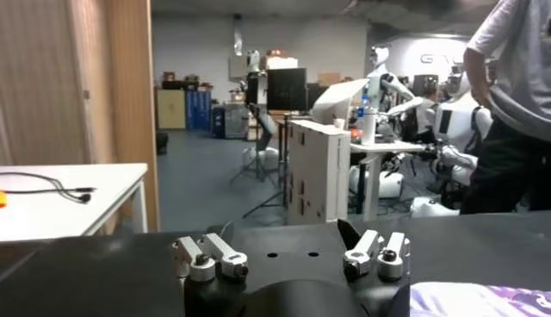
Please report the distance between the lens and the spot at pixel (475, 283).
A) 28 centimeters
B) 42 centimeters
B)
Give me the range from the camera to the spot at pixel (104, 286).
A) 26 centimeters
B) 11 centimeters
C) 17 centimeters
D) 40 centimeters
D)
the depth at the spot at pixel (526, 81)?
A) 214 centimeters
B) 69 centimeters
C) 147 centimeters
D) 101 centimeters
D)
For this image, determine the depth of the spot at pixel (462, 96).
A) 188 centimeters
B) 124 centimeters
A)
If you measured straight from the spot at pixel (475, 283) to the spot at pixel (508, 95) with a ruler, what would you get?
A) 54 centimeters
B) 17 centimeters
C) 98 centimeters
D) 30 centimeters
C)
